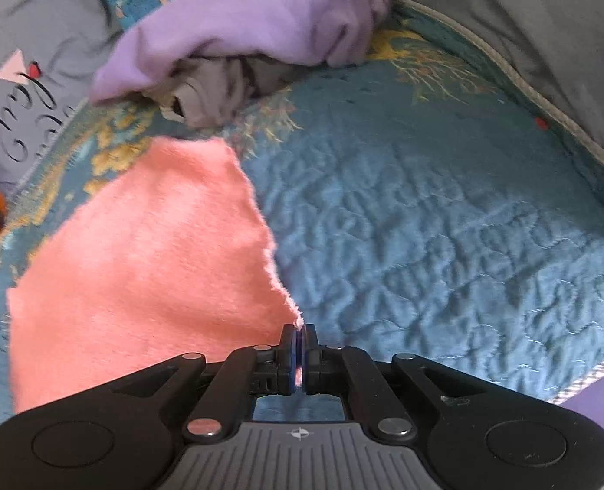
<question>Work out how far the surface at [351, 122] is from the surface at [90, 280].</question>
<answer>29.5 centimetres.</answer>
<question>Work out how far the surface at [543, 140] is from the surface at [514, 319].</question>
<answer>15.6 centimetres.</answer>
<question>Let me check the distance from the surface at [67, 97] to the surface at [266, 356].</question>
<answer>79.1 centimetres.</answer>
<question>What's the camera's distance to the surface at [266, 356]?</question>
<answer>9.3 centimetres.</answer>
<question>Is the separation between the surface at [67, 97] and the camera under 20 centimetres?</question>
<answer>No.</answer>
